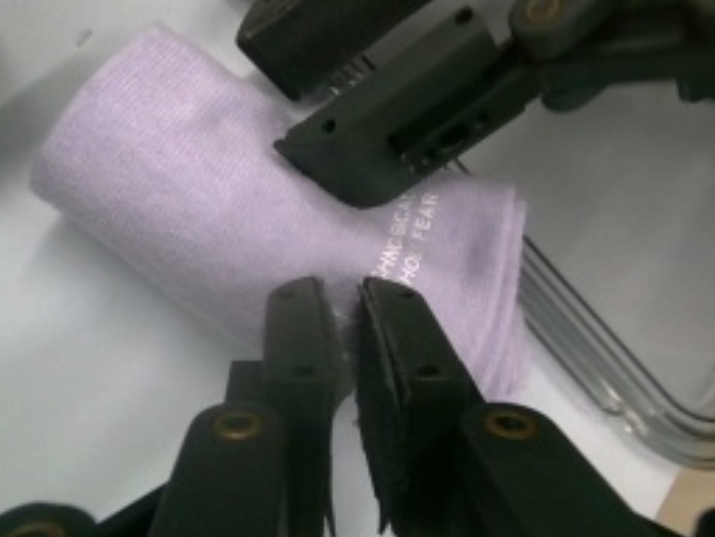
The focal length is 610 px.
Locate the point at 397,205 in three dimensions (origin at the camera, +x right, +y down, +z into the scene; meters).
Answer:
(0.007, -0.012, 0.118)

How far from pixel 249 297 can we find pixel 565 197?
0.107m

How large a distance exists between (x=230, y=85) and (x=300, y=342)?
2.15 inches

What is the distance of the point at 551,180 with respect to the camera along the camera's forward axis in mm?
170

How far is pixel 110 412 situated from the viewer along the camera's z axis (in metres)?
0.109

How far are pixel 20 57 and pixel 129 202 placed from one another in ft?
0.176

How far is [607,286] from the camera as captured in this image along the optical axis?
0.168 metres

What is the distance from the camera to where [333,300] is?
0.319ft

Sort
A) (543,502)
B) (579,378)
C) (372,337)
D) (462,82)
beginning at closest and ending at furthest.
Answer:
(543,502) < (372,337) < (462,82) < (579,378)

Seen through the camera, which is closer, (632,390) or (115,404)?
(115,404)

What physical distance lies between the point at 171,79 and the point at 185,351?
0.052 m

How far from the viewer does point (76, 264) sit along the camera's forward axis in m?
0.114

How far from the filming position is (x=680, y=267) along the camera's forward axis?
18.2 cm

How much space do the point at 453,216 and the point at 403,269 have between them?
20mm

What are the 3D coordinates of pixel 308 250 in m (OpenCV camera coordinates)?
(-0.008, -0.003, 0.097)

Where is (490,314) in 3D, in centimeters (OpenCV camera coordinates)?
(2.2, 0.8, 10.6)

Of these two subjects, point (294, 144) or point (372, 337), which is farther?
point (294, 144)

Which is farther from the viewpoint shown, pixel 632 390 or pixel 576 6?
pixel 632 390

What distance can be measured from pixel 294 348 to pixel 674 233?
15.1 cm

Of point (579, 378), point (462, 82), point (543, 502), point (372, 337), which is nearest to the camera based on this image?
point (543, 502)

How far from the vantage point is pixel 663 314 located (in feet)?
0.568

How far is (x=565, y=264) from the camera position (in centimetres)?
16.4

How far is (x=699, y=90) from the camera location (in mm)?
96
